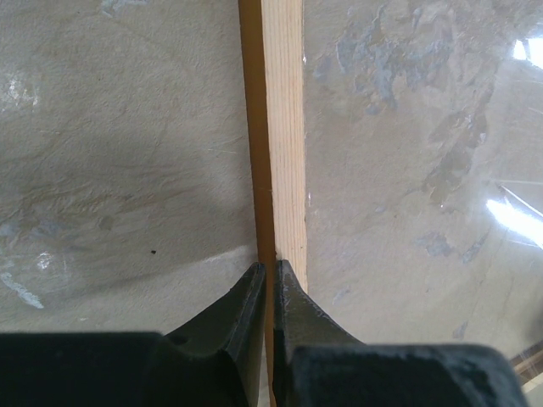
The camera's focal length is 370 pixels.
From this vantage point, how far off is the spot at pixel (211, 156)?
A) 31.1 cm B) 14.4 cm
B)
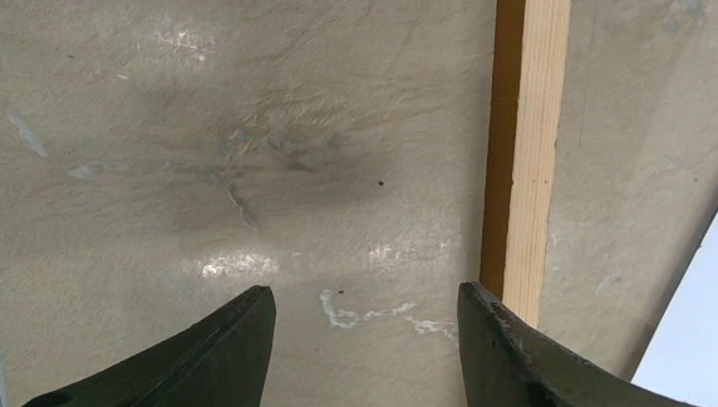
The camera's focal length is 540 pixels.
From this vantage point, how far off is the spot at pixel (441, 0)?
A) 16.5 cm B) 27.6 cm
A)
